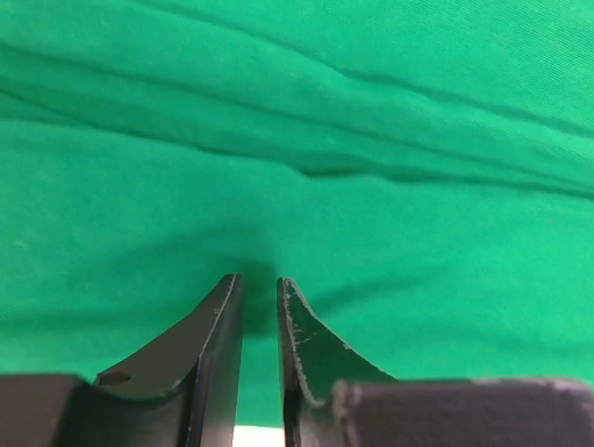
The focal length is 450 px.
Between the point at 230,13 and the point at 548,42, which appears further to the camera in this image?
the point at 548,42

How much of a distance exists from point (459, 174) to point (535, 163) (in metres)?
0.029

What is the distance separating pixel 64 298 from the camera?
0.154 m

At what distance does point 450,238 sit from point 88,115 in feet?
0.436

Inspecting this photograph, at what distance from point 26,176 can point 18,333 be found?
58mm

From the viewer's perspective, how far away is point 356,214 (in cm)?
16.1

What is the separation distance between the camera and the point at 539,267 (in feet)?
0.606

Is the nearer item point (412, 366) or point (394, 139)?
point (394, 139)

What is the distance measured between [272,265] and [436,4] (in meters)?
0.104

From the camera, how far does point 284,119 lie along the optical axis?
149 millimetres

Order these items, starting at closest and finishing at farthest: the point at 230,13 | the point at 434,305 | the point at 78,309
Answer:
1. the point at 230,13
2. the point at 78,309
3. the point at 434,305

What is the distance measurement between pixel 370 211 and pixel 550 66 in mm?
81

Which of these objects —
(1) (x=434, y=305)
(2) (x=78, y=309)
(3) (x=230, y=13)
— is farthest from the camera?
(1) (x=434, y=305)

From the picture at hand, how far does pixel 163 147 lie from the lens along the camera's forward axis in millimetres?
143

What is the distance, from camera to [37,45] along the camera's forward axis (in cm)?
12.6

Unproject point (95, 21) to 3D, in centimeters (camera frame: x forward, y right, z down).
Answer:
(12.8, -5.9, -5.9)

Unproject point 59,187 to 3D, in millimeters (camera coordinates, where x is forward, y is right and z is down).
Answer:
(141, -75, -11)

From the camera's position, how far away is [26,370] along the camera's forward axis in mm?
161

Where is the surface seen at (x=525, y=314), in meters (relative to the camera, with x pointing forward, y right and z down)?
(0.192, 0.096, 0.038)

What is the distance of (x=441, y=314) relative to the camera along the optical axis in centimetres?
18.4

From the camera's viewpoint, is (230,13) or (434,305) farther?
(434,305)

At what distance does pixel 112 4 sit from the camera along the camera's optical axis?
0.128m

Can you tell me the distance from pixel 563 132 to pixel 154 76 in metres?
0.145
